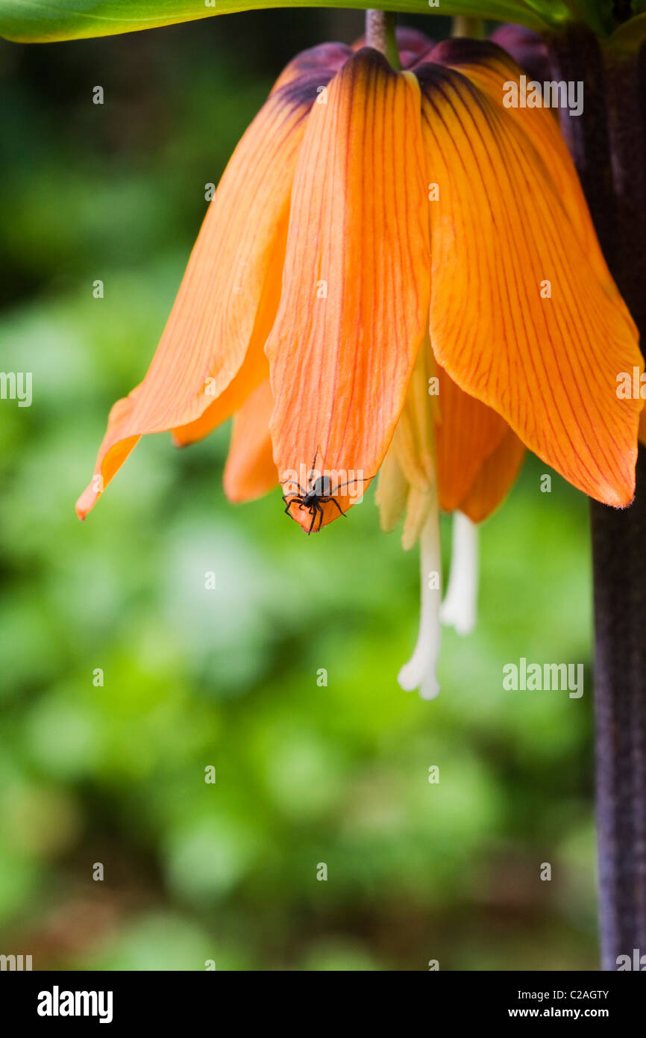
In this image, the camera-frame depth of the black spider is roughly 164 millimetres.
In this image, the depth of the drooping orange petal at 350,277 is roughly 167 millimetres.
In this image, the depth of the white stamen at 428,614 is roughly 203 millimetres.
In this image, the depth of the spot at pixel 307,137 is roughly 175 millimetres.
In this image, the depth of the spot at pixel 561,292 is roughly 173 millimetres.
